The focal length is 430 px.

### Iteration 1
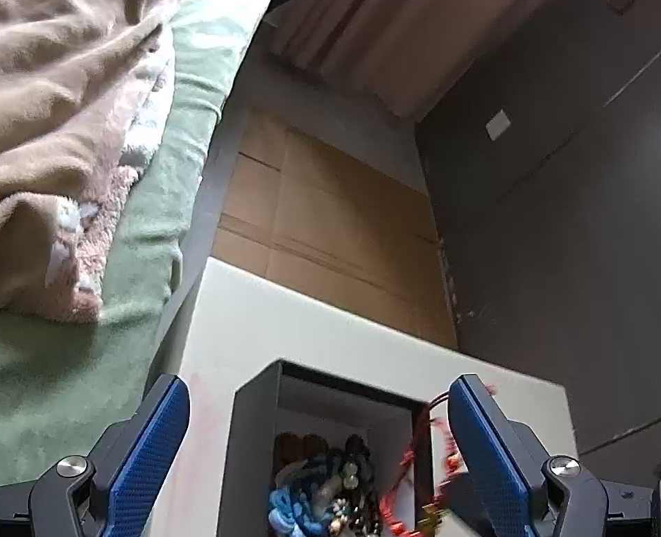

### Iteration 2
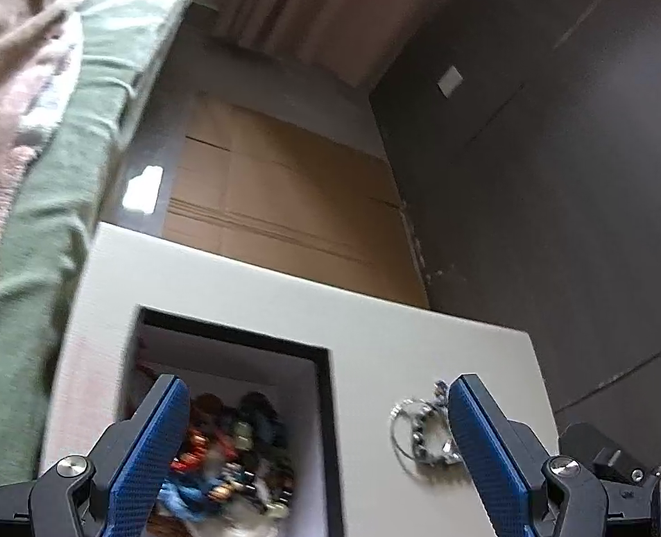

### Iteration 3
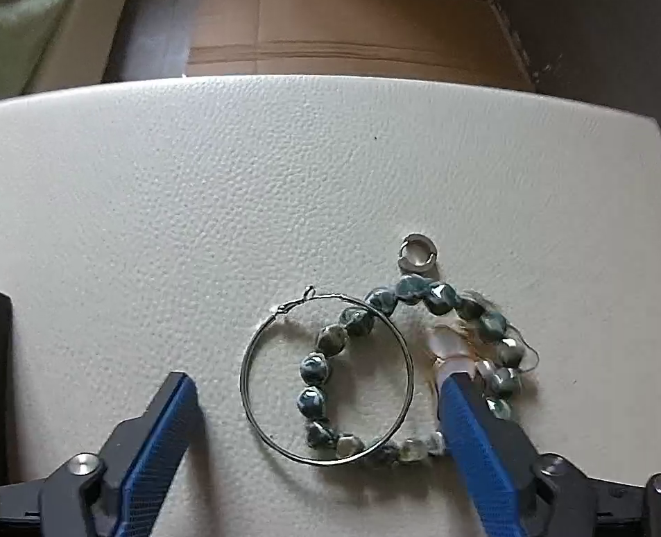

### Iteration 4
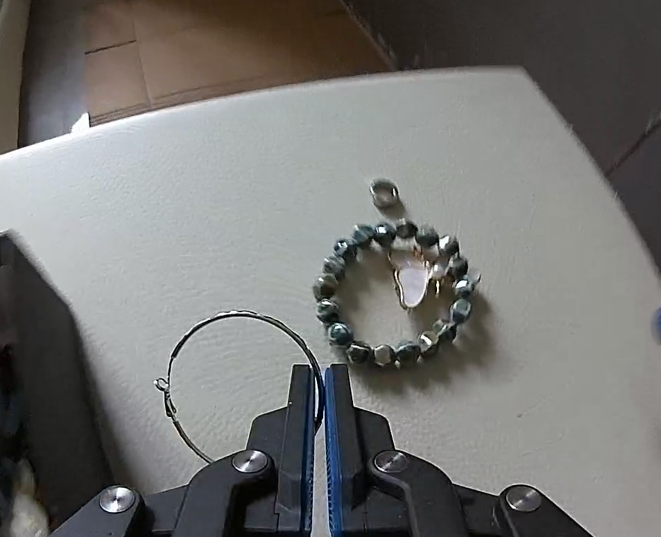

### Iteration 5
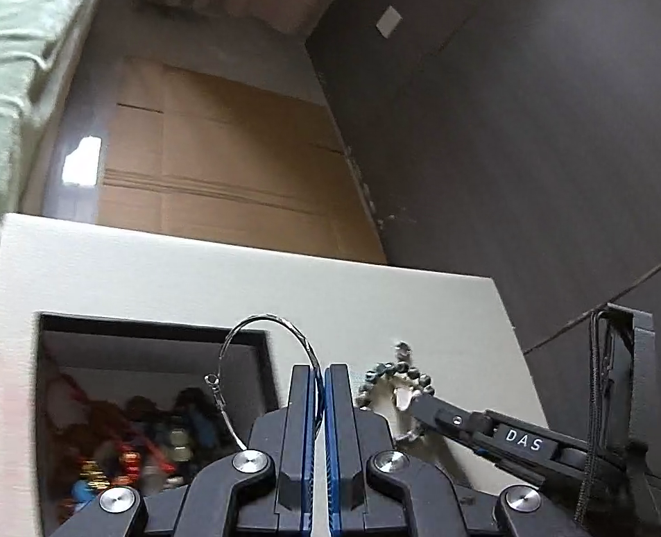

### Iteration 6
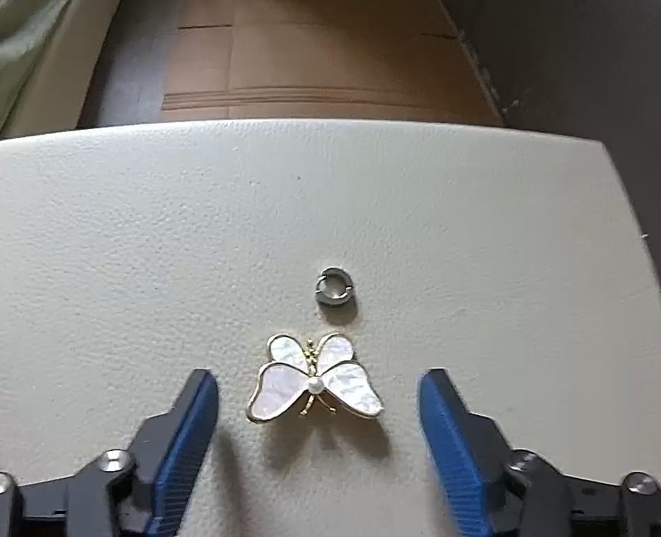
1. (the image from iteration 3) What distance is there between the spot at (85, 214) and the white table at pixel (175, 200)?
Roughly 33mm.
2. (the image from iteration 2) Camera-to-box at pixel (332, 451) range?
Roughly 195mm.
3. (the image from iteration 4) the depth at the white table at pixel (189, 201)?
Roughly 168mm.
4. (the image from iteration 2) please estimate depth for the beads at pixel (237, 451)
Roughly 191mm.
